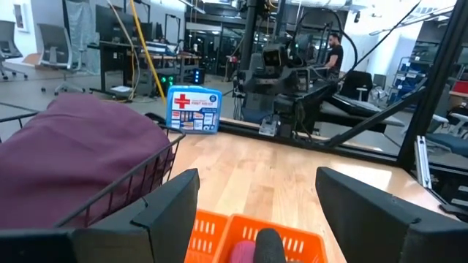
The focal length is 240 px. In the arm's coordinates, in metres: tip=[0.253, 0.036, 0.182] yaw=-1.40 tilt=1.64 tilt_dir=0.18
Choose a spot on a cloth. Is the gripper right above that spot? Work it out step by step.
Cloth: pixel (86, 139)
Where the gripper would land: below the picture
Gap right in the picture ≈ -0.182 m
Gap up in the picture ≈ 0.166 m
Picture right, in the arm's axes = (cos(yaw), sin(yaw)) = (cos(-1.40), sin(-1.40)) = (0.170, -0.985)
Picture up, in the arm's axes = (-sin(yaw), cos(yaw)) = (0.985, 0.170)
Move = gap right * picture right + gap up * picture up = -0.182 * (0.170, -0.985) + 0.166 * (0.985, 0.170) = (0.133, 0.207) m
Target = tip + move = (0.253, 0.036) + (0.133, 0.207) = (0.386, 0.243) m
Length of the move = sqrt(0.133^2 + 0.207^2) = 0.246 m
Lined up (within 0.02 m)? 0.246 >= 0.02, so no
